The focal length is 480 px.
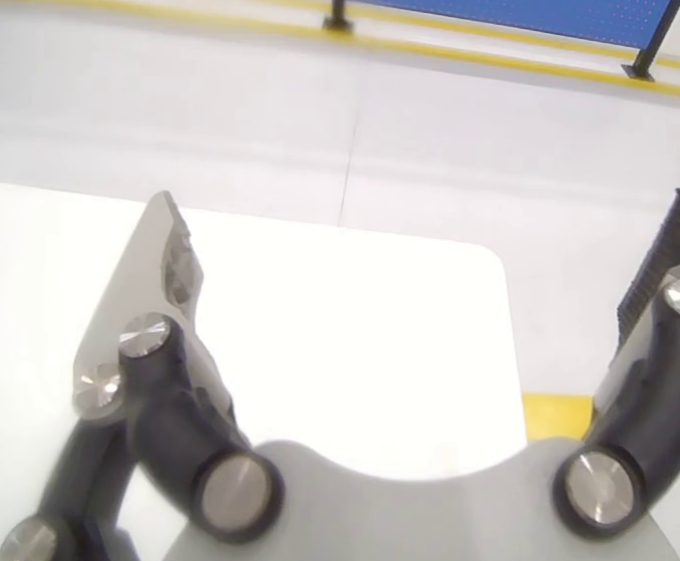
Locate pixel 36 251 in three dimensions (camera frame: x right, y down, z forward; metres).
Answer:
(-0.263, -0.028, 0.470)

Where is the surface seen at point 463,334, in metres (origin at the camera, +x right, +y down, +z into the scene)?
(0.106, 0.048, 0.427)

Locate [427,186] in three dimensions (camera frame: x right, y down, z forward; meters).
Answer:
(0.256, -0.275, 1.421)

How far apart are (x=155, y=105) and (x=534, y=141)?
4.199 ft

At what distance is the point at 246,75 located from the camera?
5.564 feet

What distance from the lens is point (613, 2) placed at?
5.595ft

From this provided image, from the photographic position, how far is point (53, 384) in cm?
40.3

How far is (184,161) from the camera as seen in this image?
1.455 m

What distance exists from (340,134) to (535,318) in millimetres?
836

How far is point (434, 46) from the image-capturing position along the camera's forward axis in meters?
1.860

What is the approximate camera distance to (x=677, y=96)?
1746mm

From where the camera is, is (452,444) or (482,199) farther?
(482,199)

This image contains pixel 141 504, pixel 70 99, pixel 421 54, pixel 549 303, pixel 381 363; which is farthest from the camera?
pixel 421 54

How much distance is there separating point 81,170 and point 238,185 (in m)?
0.433

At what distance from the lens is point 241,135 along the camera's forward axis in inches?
59.91

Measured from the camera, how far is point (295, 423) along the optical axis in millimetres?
386

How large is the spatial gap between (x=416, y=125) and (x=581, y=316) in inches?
32.36

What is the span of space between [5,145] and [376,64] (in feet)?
3.957

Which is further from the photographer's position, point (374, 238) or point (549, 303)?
point (549, 303)

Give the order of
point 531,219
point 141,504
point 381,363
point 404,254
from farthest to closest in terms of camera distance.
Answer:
point 531,219 > point 404,254 > point 381,363 > point 141,504

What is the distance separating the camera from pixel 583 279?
1240 millimetres

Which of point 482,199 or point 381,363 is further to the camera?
point 482,199

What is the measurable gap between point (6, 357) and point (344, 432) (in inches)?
10.11
